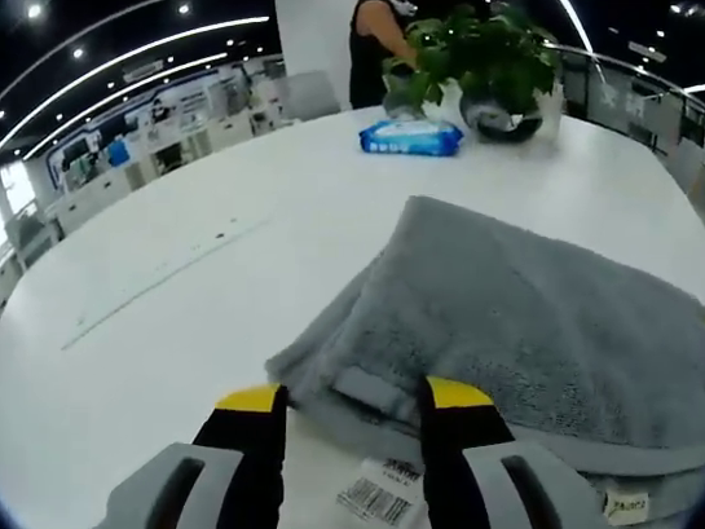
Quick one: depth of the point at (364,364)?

12 centimeters.

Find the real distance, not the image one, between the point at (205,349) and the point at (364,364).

12 centimeters.

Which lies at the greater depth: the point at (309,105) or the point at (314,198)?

The point at (309,105).

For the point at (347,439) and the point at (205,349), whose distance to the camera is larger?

The point at (205,349).

